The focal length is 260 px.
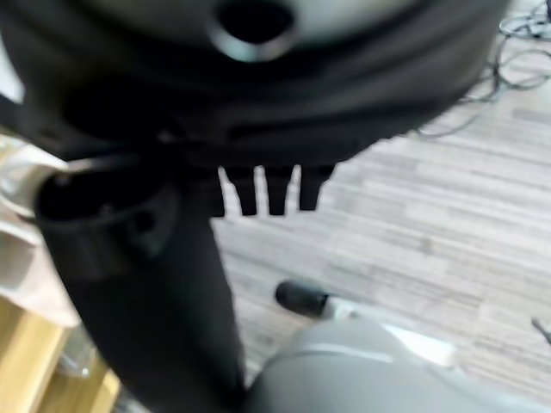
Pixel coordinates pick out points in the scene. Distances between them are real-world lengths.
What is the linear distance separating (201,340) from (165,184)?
58 mm

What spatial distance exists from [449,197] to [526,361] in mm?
333

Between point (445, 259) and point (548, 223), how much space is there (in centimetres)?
21.7

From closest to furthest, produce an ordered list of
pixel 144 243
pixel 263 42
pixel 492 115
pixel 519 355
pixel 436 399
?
pixel 263 42 → pixel 144 243 → pixel 436 399 → pixel 519 355 → pixel 492 115

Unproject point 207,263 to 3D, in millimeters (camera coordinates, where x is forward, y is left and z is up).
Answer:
(88, 23, -16)

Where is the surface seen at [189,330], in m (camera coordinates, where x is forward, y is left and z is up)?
(0.089, 0.029, -0.039)

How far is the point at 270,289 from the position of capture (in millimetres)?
589

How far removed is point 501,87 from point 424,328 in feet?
1.913

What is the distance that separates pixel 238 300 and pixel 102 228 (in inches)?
22.35

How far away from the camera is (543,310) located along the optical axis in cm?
48.1

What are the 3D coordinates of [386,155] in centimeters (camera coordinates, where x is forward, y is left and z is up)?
(61.6, -26.8, 14.4)

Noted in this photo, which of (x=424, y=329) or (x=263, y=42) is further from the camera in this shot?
(x=424, y=329)

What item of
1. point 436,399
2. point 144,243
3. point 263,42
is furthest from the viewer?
point 436,399

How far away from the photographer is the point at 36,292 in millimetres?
355

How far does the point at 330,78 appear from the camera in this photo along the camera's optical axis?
0.051 meters

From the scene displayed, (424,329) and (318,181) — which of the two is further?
(424,329)

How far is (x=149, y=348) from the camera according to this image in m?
0.087

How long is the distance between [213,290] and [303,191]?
0.195ft

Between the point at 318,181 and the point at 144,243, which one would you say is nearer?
the point at 144,243

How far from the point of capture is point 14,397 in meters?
0.342

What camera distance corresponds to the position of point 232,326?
10.6 cm

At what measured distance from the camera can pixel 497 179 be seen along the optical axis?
22.01 inches

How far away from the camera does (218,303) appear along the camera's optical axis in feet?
0.311
